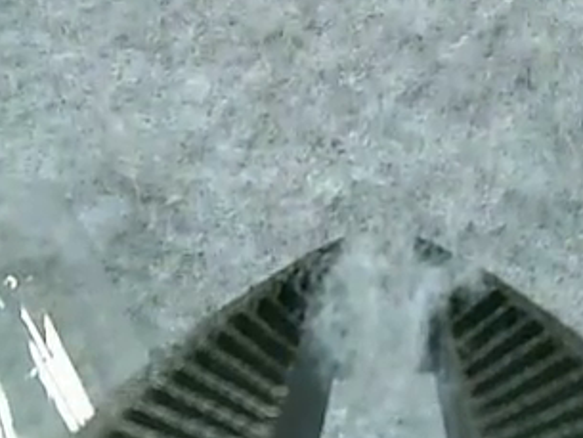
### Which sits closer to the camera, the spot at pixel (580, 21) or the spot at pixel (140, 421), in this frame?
spot at pixel (140, 421)

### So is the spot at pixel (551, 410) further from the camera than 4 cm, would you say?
yes

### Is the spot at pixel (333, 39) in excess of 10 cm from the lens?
yes

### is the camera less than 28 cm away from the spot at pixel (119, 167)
yes

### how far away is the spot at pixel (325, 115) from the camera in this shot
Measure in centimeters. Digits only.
18.9

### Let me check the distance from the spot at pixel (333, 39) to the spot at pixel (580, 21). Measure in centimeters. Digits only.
5.6

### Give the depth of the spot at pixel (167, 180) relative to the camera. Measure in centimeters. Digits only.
19.2

